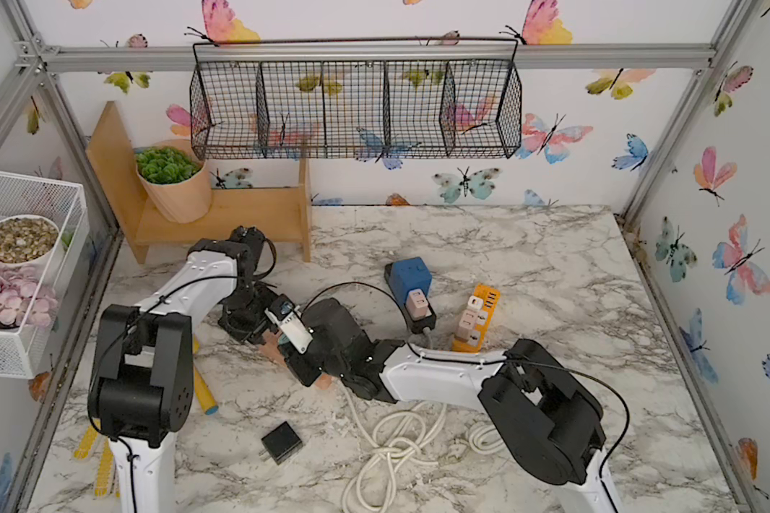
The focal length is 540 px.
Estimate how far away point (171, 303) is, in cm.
60.6
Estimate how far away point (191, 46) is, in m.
0.922
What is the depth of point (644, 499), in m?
0.851
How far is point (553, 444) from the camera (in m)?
0.543
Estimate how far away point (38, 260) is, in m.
0.688
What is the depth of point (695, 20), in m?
0.931
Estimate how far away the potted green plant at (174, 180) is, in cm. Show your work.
Real span ≈ 13.9 cm
Edge pixels: (137, 180), (211, 180)
Span in the image = 211 - 137 = 74 px
Depth = focal length × real span / span in the image = 540 × 13.9 / 74 = 101.4 cm
